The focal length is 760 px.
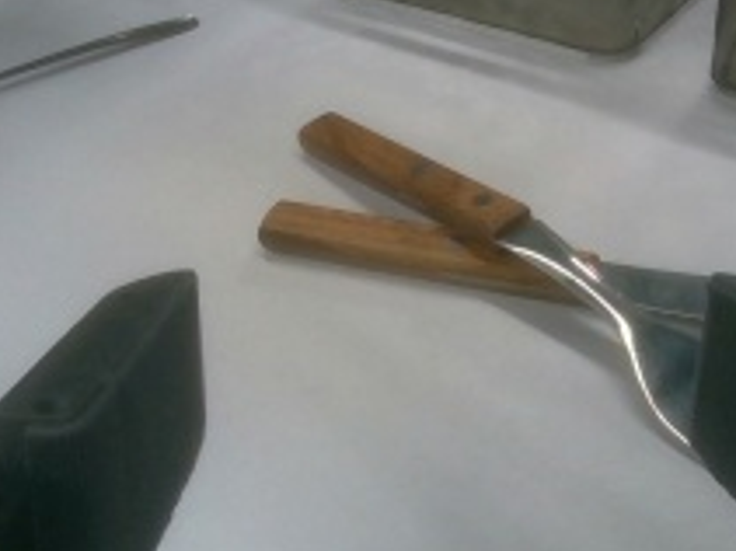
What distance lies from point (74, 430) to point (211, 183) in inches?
8.08

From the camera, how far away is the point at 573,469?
0.531 ft

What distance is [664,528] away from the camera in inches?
5.89

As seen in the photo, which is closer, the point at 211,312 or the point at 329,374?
the point at 329,374

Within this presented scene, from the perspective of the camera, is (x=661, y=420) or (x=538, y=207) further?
(x=538, y=207)

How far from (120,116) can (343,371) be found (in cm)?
17.3

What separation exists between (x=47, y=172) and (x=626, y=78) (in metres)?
0.215

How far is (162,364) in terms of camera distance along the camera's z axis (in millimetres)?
83

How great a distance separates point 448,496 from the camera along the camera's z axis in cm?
16.4

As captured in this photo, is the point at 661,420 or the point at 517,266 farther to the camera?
the point at 517,266

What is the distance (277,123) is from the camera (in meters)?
0.280

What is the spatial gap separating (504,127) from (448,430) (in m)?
0.115

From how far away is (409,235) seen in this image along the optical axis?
0.209 m

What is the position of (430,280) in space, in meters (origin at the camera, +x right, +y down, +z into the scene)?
(0.017, 0.001, 0.209)

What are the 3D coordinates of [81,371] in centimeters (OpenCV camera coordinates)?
(-2.7, 0.9, 7.3)

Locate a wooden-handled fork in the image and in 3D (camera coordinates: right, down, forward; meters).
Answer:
[462, 204], at (0.025, -0.019, 0.200)

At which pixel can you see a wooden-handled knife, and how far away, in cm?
(409, 249), 20.5 cm

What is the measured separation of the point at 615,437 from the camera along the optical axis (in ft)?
0.541

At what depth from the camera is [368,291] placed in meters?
0.212
